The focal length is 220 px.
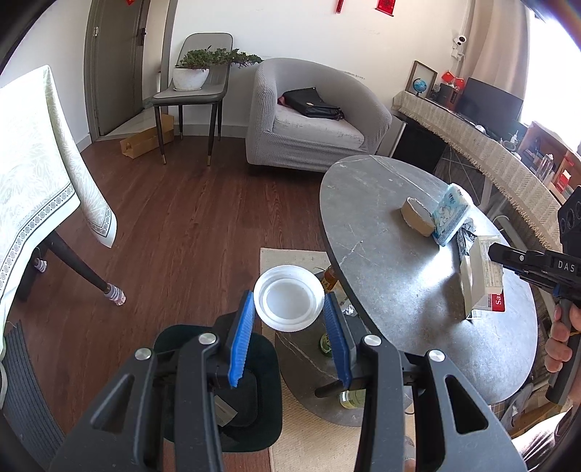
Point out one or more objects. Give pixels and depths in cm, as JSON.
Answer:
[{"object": "white plastic lid", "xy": [288, 303], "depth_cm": 12.1}, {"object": "grey marble table", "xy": [381, 225], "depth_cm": 24.5}, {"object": "dark bin", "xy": [236, 399], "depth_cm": 47.3}, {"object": "armchair", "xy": [312, 120], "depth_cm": 100.6}]

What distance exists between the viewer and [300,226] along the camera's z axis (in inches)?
39.03

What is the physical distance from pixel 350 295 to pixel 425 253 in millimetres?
124

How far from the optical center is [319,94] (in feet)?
3.966

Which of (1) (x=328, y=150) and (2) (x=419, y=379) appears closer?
(2) (x=419, y=379)

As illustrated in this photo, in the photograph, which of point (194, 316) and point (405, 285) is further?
point (194, 316)

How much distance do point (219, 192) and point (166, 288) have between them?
564 millimetres

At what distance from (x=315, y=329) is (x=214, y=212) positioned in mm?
674

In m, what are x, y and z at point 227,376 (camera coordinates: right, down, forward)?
(-0.021, 0.046, 0.063)

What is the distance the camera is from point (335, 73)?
1124 mm

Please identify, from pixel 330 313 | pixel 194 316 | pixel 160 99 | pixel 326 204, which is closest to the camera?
pixel 330 313

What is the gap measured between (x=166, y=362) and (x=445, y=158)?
1999 millimetres

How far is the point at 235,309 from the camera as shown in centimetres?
67.3

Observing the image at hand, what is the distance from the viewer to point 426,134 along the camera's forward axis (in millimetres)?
1277

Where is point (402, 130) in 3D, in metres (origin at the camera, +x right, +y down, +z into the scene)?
(0.805, -0.778, 1.282)

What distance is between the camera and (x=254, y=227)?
3.061 feet

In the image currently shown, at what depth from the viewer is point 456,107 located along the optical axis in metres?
1.163

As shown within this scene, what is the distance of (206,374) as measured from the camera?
0.063 m
